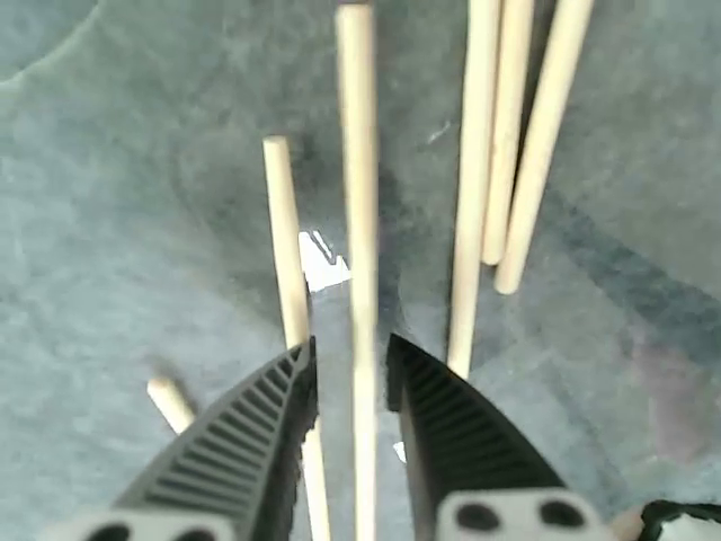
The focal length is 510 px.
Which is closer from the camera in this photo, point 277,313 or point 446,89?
point 446,89

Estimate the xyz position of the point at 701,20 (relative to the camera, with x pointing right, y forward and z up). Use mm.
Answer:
(68, 101, 50)

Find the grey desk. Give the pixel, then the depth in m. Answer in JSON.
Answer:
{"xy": [114, 169], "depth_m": 0.100}

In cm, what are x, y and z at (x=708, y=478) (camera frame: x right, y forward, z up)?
(12.8, 18.6, -7.6)

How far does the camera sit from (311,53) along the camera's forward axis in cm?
9.4

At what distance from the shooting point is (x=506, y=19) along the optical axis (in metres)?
0.093

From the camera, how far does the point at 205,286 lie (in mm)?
116

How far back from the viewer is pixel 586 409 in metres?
0.156

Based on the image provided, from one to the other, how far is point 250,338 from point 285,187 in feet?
0.135

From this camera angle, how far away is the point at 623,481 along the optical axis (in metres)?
0.179

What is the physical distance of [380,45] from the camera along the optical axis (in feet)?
0.312

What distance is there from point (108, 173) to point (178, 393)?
5.9cm

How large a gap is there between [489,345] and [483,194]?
0.047 m

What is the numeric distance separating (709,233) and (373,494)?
0.399 ft

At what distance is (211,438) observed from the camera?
0.091m

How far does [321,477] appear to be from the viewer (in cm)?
15.4

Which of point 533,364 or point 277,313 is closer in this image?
point 277,313
